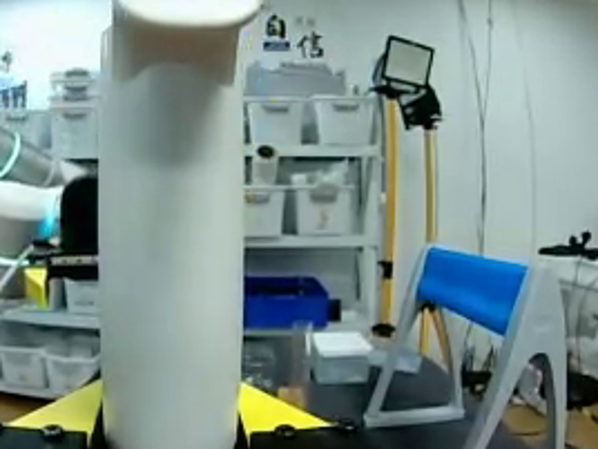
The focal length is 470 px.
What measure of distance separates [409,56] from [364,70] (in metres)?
0.759

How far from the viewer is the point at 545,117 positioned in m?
2.890

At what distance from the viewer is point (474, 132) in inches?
110.68

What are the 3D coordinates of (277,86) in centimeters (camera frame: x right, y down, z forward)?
(-10.3, -80.8, 269.5)

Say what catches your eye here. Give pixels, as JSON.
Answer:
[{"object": "pipette", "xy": [177, 318]}]

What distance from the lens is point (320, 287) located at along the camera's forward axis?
2476mm

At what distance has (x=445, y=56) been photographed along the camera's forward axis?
279.9 centimetres

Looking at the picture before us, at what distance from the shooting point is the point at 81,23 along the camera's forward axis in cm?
256.9

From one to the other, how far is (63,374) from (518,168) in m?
2.954

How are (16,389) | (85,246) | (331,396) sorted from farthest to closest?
1. (16,389)
2. (331,396)
3. (85,246)

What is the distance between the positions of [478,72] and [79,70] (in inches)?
95.07

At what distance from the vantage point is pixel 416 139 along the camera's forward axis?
2748 mm

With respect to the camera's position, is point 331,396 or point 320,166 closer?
point 331,396

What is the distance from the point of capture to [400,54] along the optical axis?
6.493ft

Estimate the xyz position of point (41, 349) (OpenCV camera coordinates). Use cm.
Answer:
(-126.6, 65.0, 205.6)

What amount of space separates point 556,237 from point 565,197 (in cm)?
27.8

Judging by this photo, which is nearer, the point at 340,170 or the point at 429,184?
the point at 340,170

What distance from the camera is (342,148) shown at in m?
2.220
